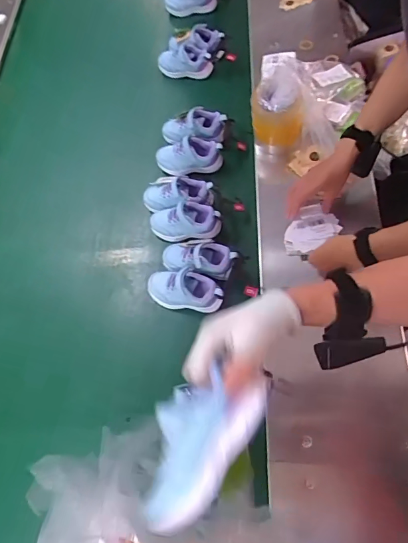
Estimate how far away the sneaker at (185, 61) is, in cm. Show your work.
Edges: (157, 61), (213, 63)
Real size across the line of sight ≈ 16.0 cm
Size in pixels = √((213 − 157)² + (63 − 61)²) = 56 px
Focal length ≈ 400 px
Depth = focal length × real size ÷ size in pixels = 400 × 16.0 ÷ 56 = 114.3 cm
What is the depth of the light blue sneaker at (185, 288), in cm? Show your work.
Edges: (147, 285), (224, 294)
Real size across the line of sight ≈ 15.7 cm
Size in pixels = √((224 − 147)² + (294 − 285)²) = 78 px
Depth = focal length × real size ÷ size in pixels = 400 × 15.7 ÷ 78 = 80.5 cm
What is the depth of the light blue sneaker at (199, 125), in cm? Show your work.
Edges: (162, 126), (226, 124)
Real size across the line of sight ≈ 15.7 cm
Size in pixels = √((226 − 162)² + (126 − 124)²) = 64 px
Depth = focal length × real size ÷ size in pixels = 400 × 15.7 ÷ 64 = 98.1 cm
